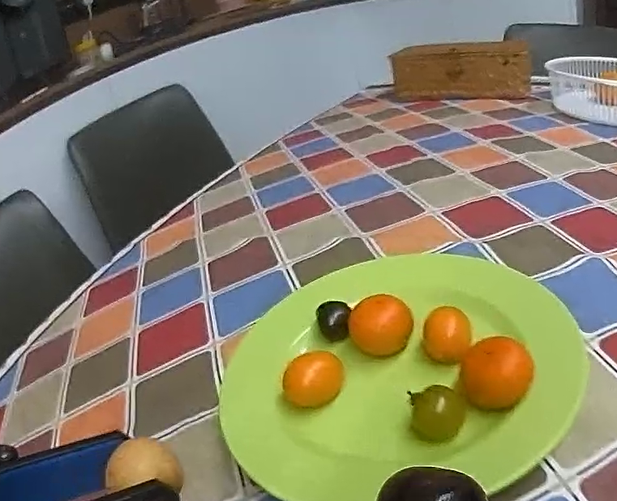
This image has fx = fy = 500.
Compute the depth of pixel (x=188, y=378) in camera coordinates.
356 millimetres

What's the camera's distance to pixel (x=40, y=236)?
865 millimetres

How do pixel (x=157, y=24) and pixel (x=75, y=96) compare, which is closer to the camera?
Pixel (x=75, y=96)

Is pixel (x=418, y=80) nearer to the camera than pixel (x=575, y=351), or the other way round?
Pixel (x=575, y=351)

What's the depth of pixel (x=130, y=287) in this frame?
528 millimetres

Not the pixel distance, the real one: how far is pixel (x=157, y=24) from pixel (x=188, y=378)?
1569 millimetres

